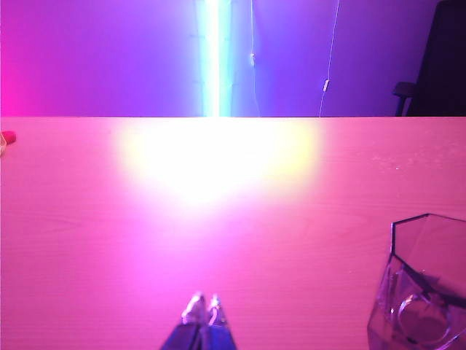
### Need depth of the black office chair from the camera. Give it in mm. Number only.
1558

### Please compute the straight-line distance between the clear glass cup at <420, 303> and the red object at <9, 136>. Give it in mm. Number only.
655

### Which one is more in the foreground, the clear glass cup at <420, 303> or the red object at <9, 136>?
clear glass cup

